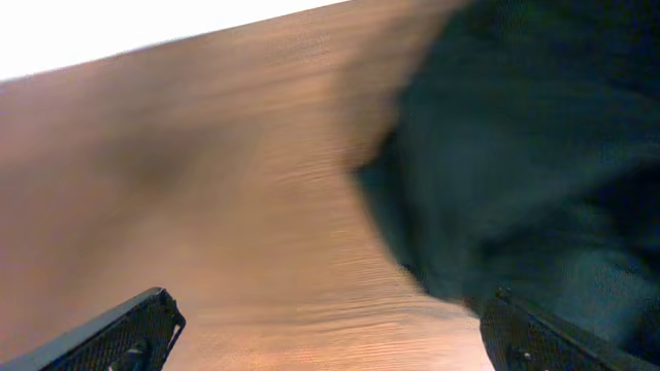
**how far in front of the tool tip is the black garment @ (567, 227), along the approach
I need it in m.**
It's 0.135 meters.

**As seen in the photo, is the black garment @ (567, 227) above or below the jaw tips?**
In the photo, the black garment @ (567, 227) is above the jaw tips.

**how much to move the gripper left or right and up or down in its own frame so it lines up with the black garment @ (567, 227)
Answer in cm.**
Move the gripper 17.3 centimeters to the right and 5.7 centimeters down.

